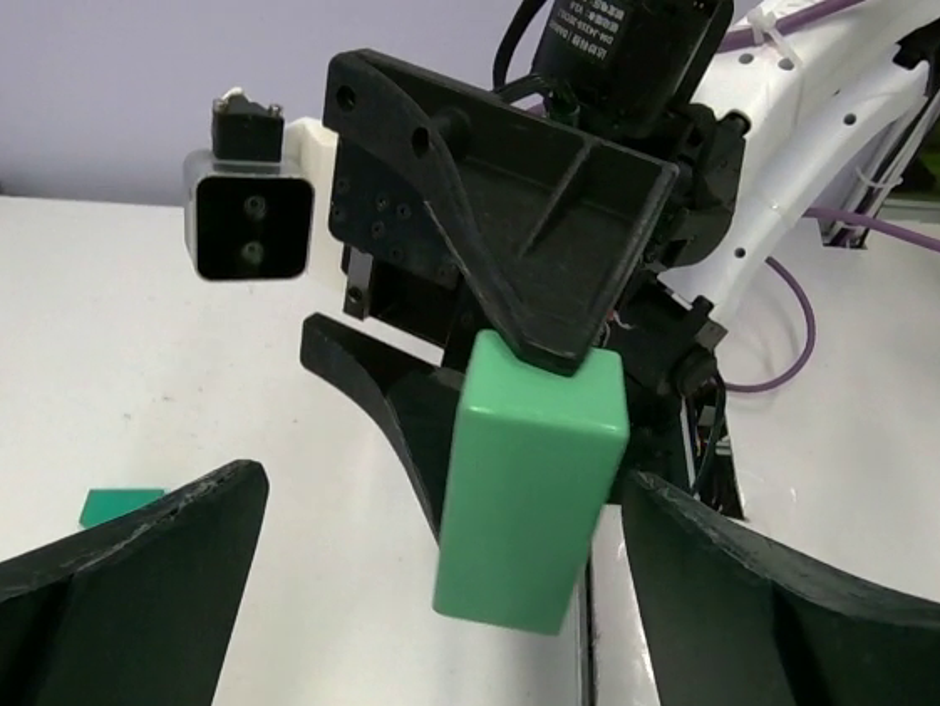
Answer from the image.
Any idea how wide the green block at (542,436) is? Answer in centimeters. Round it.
3

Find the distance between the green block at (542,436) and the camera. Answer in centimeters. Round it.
12

